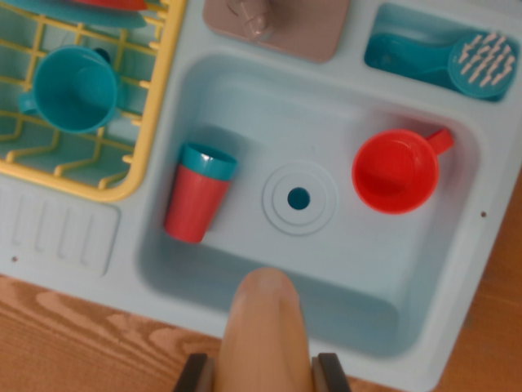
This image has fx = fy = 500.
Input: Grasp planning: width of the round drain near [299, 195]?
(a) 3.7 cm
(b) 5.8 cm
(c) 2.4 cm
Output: b
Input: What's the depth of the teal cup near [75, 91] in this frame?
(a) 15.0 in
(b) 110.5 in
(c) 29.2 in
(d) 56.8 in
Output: a
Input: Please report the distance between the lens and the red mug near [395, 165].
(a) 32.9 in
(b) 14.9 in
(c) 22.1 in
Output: b
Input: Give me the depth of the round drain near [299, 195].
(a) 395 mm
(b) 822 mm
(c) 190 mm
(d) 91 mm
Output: a
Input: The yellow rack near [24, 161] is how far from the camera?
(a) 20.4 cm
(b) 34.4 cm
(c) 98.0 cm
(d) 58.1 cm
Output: b
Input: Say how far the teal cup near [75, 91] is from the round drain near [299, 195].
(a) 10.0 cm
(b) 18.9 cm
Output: b
